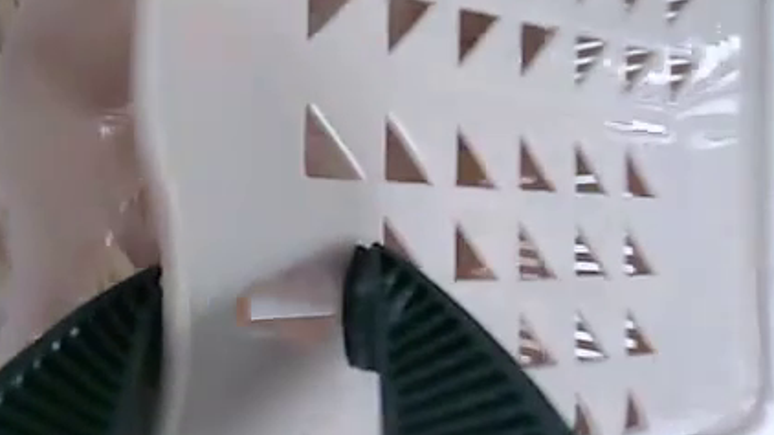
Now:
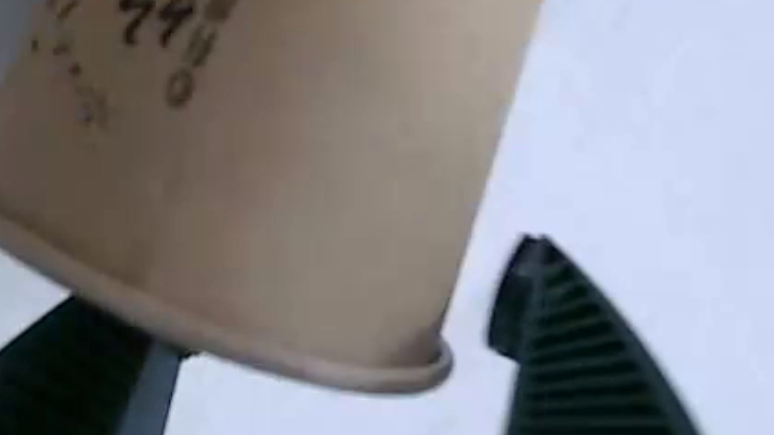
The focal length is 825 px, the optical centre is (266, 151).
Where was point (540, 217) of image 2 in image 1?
out of view
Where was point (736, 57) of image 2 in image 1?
out of view
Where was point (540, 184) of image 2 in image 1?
out of view
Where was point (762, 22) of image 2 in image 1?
out of view
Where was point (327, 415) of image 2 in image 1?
out of view
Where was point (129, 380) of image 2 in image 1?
on the gripper
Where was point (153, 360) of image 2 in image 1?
on the gripper
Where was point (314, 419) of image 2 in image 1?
out of view
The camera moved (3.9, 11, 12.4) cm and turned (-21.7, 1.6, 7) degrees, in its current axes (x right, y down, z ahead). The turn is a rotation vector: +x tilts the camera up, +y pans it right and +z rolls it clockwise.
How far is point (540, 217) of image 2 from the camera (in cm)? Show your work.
Match in image 1: out of view, so can't triangulate
Estimated depth: about 18.7 cm
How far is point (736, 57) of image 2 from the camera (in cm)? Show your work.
Match in image 1: out of view, so can't triangulate
Estimated depth: about 19.1 cm
